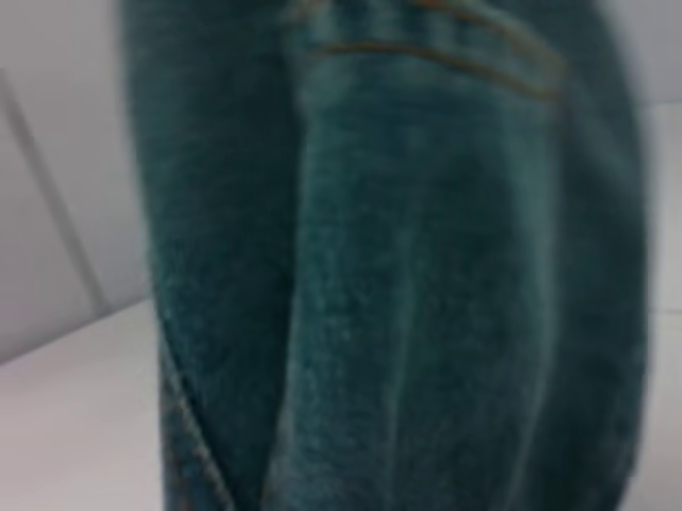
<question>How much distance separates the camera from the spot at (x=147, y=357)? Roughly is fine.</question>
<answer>0.58m.</answer>
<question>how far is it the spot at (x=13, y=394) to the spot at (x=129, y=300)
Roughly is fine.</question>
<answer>0.17m.</answer>
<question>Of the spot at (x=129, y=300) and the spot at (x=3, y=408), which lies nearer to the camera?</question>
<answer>The spot at (x=3, y=408).</answer>
